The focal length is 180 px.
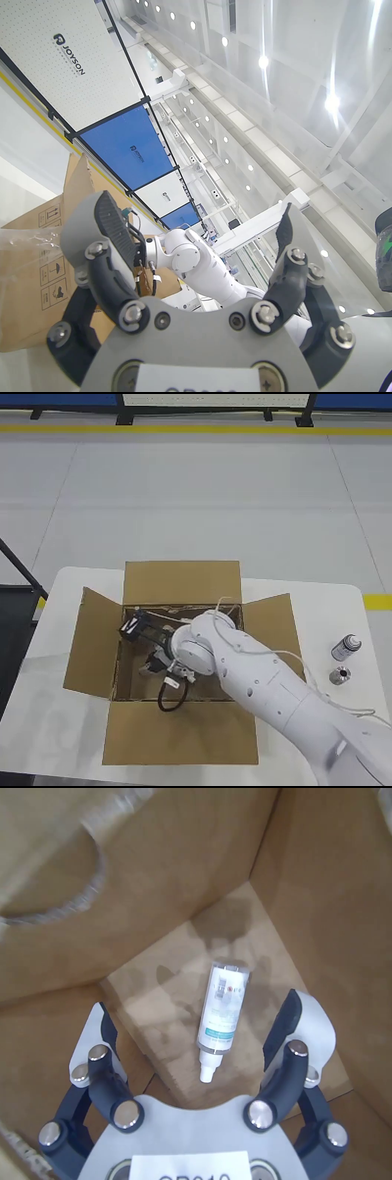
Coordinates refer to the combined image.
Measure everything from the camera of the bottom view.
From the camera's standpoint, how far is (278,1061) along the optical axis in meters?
0.072

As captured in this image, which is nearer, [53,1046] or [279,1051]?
[279,1051]

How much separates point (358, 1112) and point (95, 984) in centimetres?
36.1

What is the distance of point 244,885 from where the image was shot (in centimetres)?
19.6

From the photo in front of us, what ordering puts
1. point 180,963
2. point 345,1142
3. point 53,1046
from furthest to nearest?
point 180,963
point 53,1046
point 345,1142

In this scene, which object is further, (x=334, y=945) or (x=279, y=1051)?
(x=334, y=945)

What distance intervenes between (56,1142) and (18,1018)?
0.385 ft

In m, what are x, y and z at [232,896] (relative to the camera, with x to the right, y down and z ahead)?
(0.041, -0.098, 0.201)

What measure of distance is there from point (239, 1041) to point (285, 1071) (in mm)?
170

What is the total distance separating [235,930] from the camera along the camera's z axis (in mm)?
207

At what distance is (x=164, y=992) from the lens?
23.4 centimetres

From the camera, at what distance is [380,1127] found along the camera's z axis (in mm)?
168

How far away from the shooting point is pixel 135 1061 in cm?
23.1

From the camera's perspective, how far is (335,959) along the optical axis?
121mm

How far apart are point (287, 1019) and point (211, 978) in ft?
0.366

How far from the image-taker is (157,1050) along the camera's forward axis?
0.249m

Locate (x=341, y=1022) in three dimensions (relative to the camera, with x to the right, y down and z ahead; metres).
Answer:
(0.140, 0.038, 0.164)

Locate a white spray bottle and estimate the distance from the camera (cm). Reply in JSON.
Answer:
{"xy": [222, 1007], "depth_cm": 18.2}
